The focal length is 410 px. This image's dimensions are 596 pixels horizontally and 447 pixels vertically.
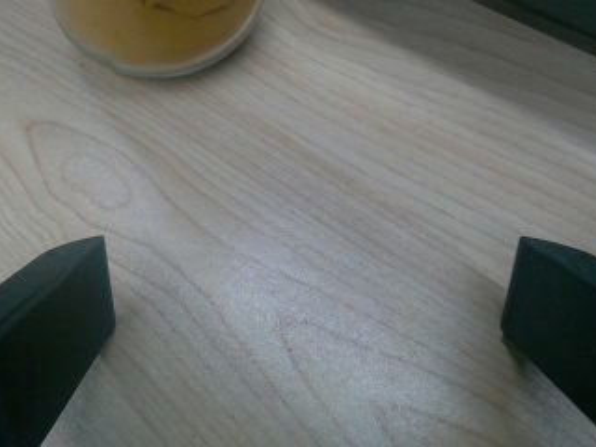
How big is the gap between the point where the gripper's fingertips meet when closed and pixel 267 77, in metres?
0.06

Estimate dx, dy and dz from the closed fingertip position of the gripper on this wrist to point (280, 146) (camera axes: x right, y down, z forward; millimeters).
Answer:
(-6, -30, 2)

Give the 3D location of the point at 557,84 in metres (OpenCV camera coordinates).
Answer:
(0.080, -0.043, 0.130)

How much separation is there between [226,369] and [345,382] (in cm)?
2.6

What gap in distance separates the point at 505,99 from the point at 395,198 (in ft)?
0.17

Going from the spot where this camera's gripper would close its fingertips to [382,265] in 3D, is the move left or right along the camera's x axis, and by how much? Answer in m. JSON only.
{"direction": "right", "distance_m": 0.019}

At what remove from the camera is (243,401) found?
84 mm

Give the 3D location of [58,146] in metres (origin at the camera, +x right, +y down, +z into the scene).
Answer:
(-0.069, -0.022, 0.111)

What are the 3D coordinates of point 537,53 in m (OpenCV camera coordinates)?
(0.078, -0.056, 0.137)

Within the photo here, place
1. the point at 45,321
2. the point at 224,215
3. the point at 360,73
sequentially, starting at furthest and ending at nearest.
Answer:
the point at 360,73 > the point at 224,215 > the point at 45,321

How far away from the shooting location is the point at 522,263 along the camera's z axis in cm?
8.1

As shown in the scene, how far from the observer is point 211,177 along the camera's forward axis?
109 mm

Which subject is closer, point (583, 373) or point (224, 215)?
point (583, 373)

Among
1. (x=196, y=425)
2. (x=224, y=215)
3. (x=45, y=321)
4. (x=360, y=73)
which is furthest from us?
(x=360, y=73)

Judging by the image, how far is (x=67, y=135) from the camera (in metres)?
0.11

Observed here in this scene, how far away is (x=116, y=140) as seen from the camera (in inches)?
4.45

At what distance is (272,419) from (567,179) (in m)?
0.10

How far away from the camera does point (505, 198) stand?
0.11 m

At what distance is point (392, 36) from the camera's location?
13.7cm

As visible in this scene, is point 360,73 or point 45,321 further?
point 360,73

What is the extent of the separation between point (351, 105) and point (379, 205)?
0.114 feet

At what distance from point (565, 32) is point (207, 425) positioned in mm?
159

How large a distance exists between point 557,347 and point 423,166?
5.6 cm

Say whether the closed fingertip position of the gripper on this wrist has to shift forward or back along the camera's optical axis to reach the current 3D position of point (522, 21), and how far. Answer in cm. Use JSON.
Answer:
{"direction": "forward", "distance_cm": 3.0}

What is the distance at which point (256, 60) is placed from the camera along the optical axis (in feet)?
0.42

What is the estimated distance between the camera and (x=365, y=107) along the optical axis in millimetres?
123
